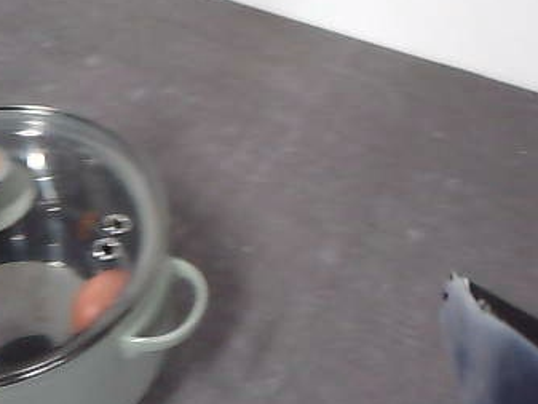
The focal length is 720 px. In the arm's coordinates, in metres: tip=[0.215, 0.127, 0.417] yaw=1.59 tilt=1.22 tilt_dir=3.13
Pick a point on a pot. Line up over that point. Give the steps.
Pot: at (64, 398)
Going straight down, the gripper lands: below the image
Offset right in the image ≈ -0.065 m
Offset up in the image ≈ 0.145 m
Image right, in the arm's axes = (cos(yaw), sin(yaw)) = (cos(1.59), sin(1.59)) = (-0.019, 1.000)
Image up, in the arm's axes = (-sin(yaw), cos(yaw)) = (-1.000, -0.019)
Move = offset right × image right + offset up × image up = -0.065 × (-0.019, 1.000) + 0.145 × (-1.000, -0.019) = (-0.144, -0.068) m
New position = tip + move = (0.215, 0.127) + (-0.144, -0.068) = (0.071, 0.059) m
Length of the move = √((-0.144)² + (-0.068)²) = 0.159 m
Lined up already (within 0.02 m)? 0.159 ≥ 0.02, so no
